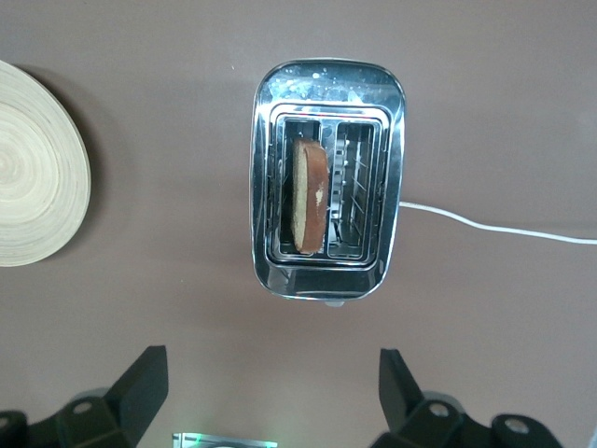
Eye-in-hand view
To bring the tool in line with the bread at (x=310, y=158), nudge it right.
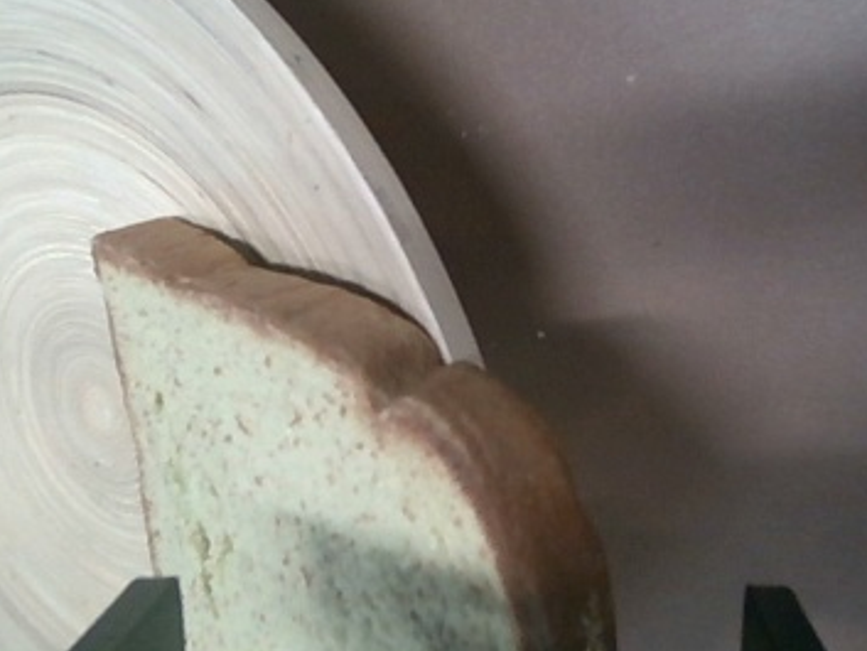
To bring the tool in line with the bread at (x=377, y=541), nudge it left.
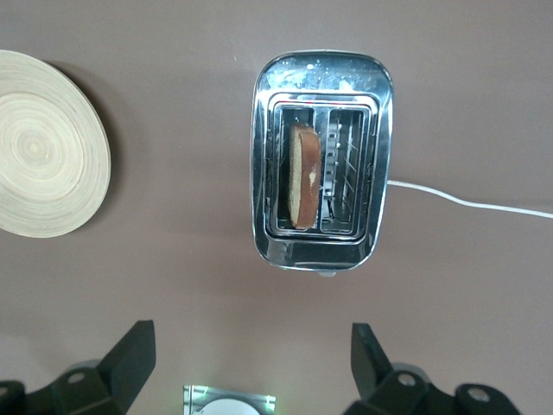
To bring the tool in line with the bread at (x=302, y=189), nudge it right.
